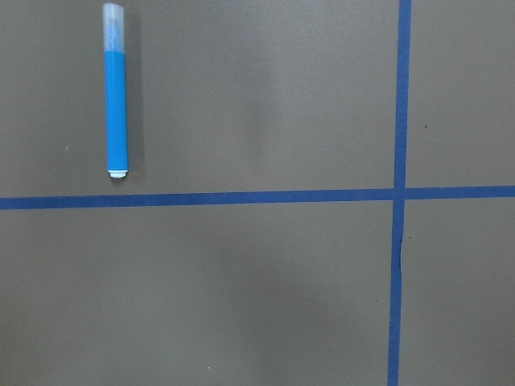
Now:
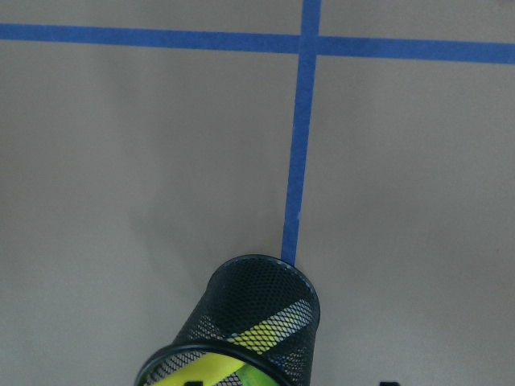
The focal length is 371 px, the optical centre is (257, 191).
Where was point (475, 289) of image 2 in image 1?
[85, 355]
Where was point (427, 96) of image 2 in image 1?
[16, 231]
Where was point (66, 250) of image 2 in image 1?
out of view
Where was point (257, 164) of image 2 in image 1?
out of view
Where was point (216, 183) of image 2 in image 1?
out of view
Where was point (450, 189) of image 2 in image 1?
[47, 288]
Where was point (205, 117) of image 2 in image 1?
out of view
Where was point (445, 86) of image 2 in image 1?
[25, 224]
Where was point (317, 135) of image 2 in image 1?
out of view
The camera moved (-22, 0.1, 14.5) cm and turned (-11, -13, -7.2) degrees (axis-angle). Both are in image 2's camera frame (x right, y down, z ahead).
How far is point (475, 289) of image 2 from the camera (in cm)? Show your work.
In image 1: (85, 355)
Lens distortion: small
Corrected for the turn = (85, 355) rotated by (11, 13, 7.2) degrees = (173, 252)
Disparity in x = 173 - 475 = -302 px
Pixels from centre = 173 - 257 = -84 px
Depth = (focal length * move right - pixels from centre * move ahead) / disparity = (371 * (-22) - (-84) * 14.5) / (-302) = (-8162 - (-1218)) / (-302) = -6944 / (-302) = 23.0 cm
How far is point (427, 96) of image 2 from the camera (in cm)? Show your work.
In image 1: (16, 231)
Lens distortion: small
Corrected for the turn = (16, 231) rotated by (11, 13, 7.2) degrees = (123, 137)
Disparity in x = 123 - 427 = -304 px
Pixels from centre = 123 - 257 = -134 px
Depth = (focal length * move right - pixels from centre * move ahead) / disparity = (371 * (-22) - (-134) * 14.5) / (-304) = (-8162 - (-1943)) / (-304) = -6219 / (-304) = 20.5 cm
